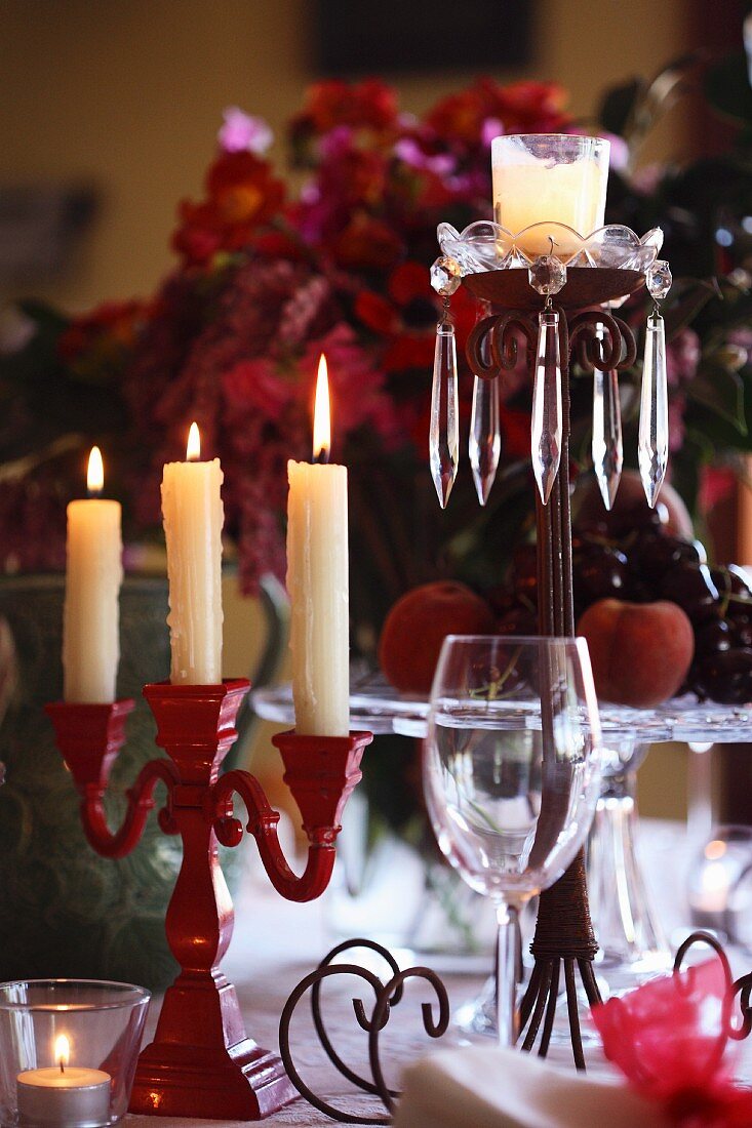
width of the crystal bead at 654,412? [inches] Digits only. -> 0.5
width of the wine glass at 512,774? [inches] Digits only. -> 2.8
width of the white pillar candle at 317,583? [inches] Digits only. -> 1.0
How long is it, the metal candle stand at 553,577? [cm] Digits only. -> 36.3
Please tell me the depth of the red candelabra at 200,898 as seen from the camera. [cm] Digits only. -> 105.7
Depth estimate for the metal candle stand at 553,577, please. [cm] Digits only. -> 103.9
